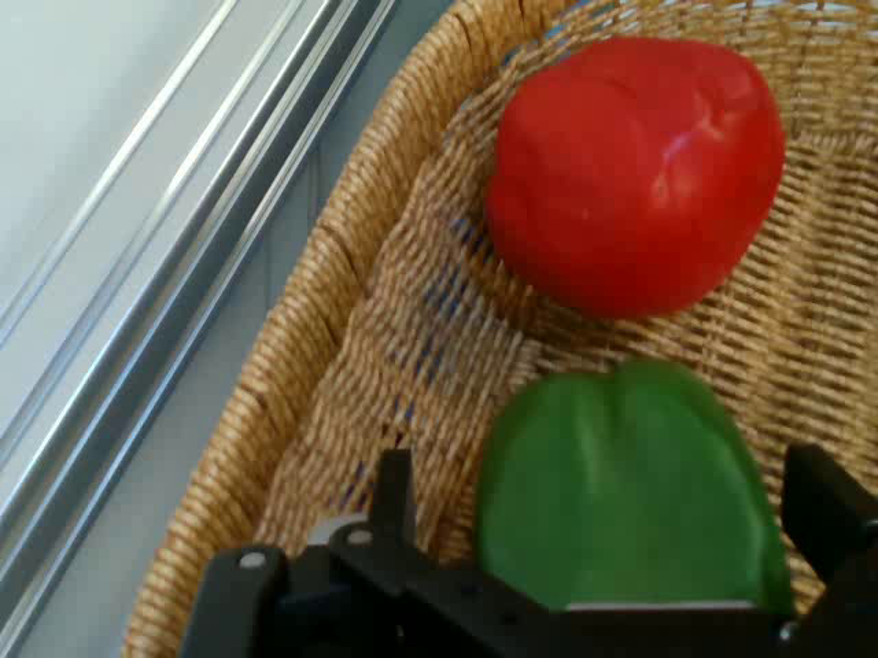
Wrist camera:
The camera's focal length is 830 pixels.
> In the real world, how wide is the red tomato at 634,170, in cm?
approximately 7.4 centimetres
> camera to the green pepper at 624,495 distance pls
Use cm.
approximately 16.9 centimetres
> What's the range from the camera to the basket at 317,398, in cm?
approximately 20.5 centimetres
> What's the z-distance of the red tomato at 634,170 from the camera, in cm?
approximately 19.8 centimetres
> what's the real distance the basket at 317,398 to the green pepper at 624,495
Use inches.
approximately 3.1 inches
